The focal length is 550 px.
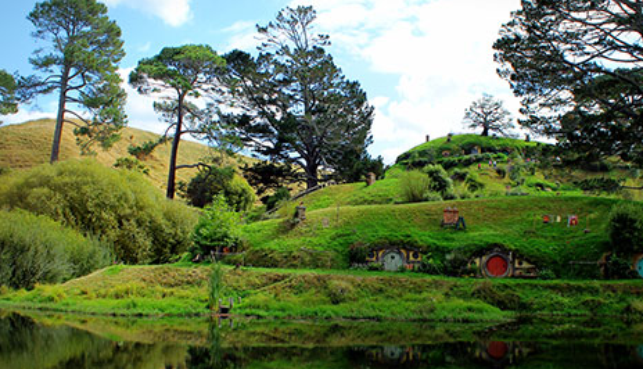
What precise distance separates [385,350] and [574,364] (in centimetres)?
492

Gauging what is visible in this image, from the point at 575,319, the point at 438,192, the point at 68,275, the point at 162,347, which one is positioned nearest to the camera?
the point at 162,347

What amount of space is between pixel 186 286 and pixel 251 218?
68.3ft

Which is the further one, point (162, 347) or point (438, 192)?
point (438, 192)

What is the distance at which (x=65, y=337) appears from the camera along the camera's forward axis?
16.9 m

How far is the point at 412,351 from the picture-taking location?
15.2 meters

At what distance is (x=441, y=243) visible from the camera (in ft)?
97.5

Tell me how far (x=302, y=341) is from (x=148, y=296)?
37.5 feet

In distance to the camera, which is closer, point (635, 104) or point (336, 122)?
point (635, 104)

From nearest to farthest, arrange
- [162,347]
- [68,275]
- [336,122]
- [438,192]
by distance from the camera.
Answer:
[162,347] → [68,275] → [438,192] → [336,122]

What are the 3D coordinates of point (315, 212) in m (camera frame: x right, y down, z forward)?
(-0.39, 1.92, 36.82)

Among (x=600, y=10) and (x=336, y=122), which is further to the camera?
(x=336, y=122)

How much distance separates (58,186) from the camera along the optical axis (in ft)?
116

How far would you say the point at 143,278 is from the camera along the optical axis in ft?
89.8

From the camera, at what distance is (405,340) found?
17.2 m

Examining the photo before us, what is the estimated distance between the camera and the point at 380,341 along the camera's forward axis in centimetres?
1685

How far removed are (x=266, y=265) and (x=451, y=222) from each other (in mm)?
11091

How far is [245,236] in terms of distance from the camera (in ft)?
111

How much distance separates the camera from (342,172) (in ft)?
183

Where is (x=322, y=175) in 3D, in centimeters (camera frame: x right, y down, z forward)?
(12, -99, 6247)

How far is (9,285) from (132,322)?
12389mm

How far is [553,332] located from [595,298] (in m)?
6.45

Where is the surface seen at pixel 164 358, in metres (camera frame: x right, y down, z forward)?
(-3.90, 4.33, 13.71)
